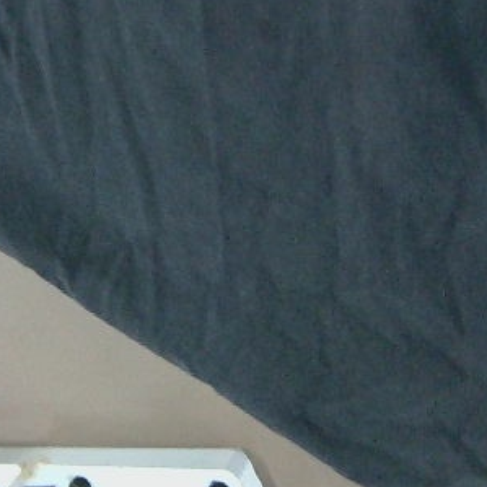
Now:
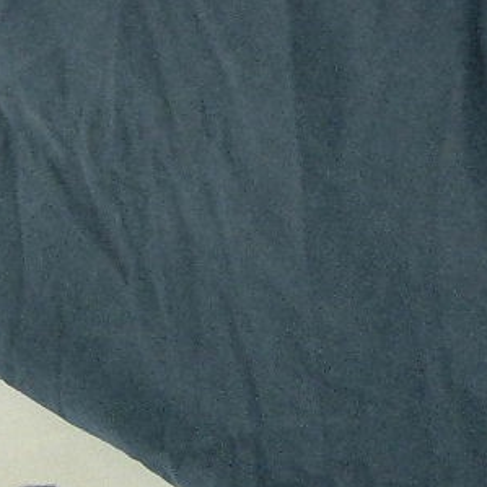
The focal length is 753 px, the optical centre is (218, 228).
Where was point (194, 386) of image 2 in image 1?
[85, 181]
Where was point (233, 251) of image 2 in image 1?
[122, 13]
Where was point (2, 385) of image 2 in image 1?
out of view
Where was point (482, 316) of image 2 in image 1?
[397, 83]
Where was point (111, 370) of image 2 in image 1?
out of view
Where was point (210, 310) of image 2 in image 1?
[99, 88]
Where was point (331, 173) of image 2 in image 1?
out of view
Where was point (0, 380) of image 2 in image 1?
out of view
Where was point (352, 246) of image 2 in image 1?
[254, 1]
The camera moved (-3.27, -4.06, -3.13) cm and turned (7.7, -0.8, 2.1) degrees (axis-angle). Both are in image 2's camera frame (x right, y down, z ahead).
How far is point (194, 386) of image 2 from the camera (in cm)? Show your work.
Same point in image 1: (85, 181)
Lens distortion: small
Corrected for the turn = (85, 181) rotated by (-7.7, 0.8, -2.1) degrees = (96, 287)
Shift in y = 287 - 386 = -99 px
Pixels from centre = 287 - 228 = 59 px
Depth = (focal length · move down - pixels from centre · move ahead) / shift = (753 · (-4.06) - 59 · (-3.13)) / (-99) = (-3057.18 - (-184.67)) / (-99) = -2872.51 / (-99) = 29.0 cm
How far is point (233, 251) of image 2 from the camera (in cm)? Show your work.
Same point in image 1: (122, 13)
Lens distortion: small
Corrected for the turn = (122, 13) rotated by (-7.7, 0.8, -2.1) degrees = (129, 123)
Shift in y = 123 - 251 = -128 px
Pixels from centre = 123 - 228 = -105 px
Depth = (focal length · move down - pixels from centre · move ahead) / shift = (753 · (-4.06) - (-105) · (-3.13)) / (-128) = (-3057.18 - 328.65) / (-128) = -3385.83 / (-128) = 26.5 cm
